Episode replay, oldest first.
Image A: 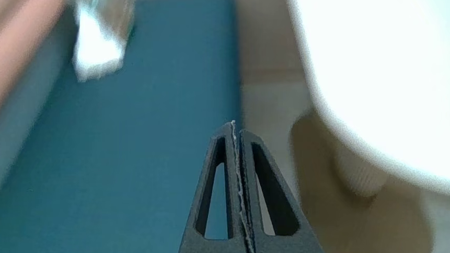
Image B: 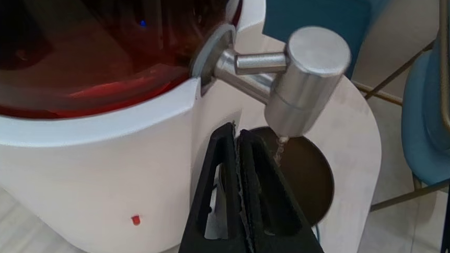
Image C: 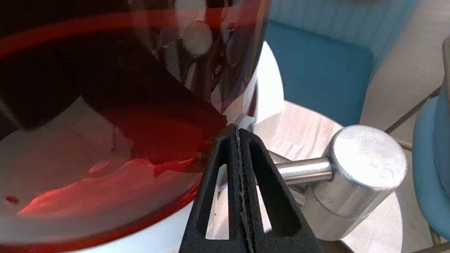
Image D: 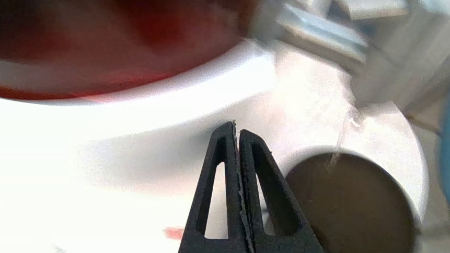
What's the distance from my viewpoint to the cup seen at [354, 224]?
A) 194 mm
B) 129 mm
A

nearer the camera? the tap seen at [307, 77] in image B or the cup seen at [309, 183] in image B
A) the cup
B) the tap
B

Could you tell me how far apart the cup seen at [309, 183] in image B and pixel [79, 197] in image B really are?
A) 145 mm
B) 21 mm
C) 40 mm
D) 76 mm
A

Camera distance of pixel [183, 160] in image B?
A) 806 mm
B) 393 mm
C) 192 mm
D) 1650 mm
C

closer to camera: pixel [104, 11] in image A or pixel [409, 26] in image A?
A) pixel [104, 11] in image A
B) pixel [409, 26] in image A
B

